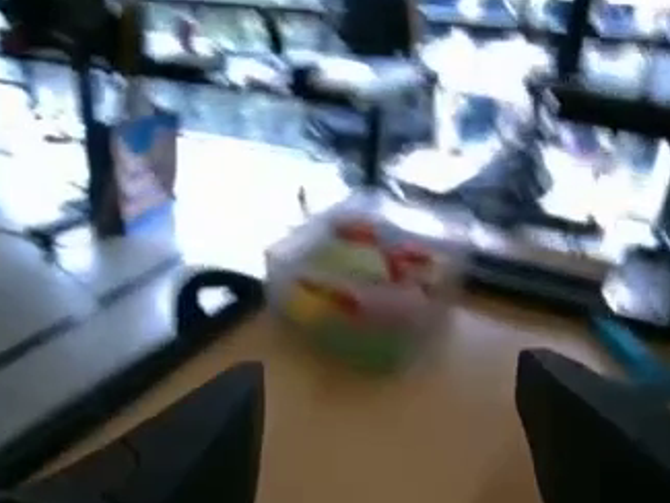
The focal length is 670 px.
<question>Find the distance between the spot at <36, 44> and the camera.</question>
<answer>Estimated at 7.7 ft.</answer>
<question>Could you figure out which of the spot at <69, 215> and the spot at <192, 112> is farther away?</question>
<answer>The spot at <192, 112> is more distant.</answer>
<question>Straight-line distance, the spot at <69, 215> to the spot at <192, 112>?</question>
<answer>3.5 ft or so.</answer>
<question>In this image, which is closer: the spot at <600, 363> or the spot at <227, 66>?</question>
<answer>The spot at <600, 363> is closer.</answer>
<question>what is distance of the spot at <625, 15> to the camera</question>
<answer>9.6 ft.</answer>
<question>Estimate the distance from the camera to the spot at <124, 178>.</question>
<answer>Somewhere near 9.4 ft.</answer>
